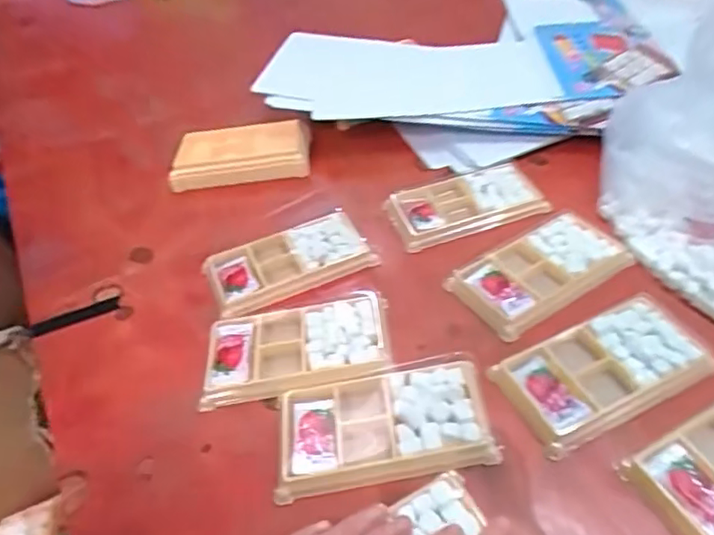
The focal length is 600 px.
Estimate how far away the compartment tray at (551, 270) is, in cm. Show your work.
Edge pixels: (474, 312), (600, 231)
Physical size ≈ 12.0 cm
Size in the image = √((600 − 474)² + (312 − 231)²) = 150 px
Depth = focal length × physical size ÷ size in the image = 600 × 12.0 ÷ 150 = 48.0 cm
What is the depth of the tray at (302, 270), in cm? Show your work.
Edge pixels: (213, 294), (365, 238)
Physical size ≈ 13.8 cm
Size in the image = √((365 − 213)² + (294 − 238)²) = 162 px
Depth = focal length × physical size ÷ size in the image = 600 × 13.8 ÷ 162 = 51.1 cm
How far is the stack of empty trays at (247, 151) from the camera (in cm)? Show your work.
Edge pixels: (171, 164), (309, 146)
Physical size ≈ 14.9 cm
Size in the image = √((309 − 171)² + (164 − 146)²) = 139 px
Depth = focal length × physical size ÷ size in the image = 600 × 14.9 ÷ 139 = 64.3 cm
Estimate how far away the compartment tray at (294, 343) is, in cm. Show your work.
Edge pixels: (204, 372), (387, 332)
Physical size ≈ 13.7 cm
Size in the image = √((387 − 204)² + (372 − 332)²) = 187 px
Depth = focal length × physical size ÷ size in the image = 600 × 13.7 ÷ 187 = 44.0 cm
